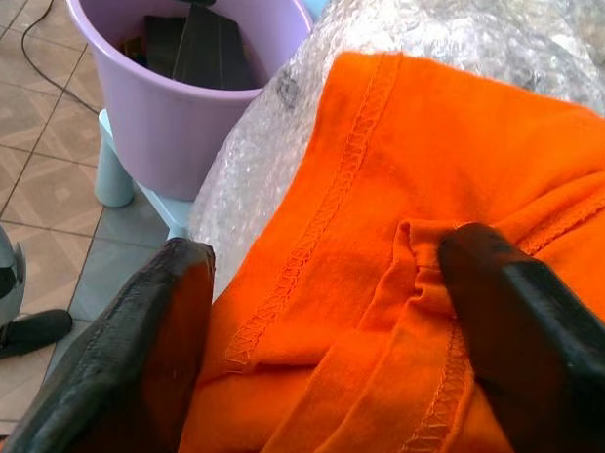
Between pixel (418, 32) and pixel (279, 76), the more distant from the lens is pixel (279, 76).
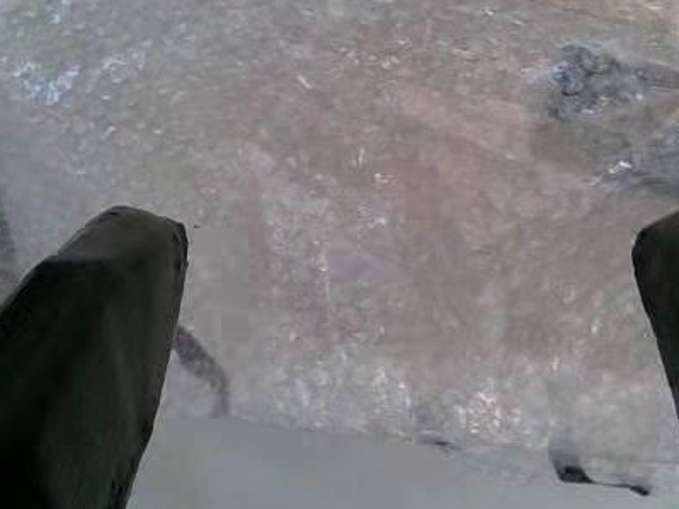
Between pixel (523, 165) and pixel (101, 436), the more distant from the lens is pixel (523, 165).
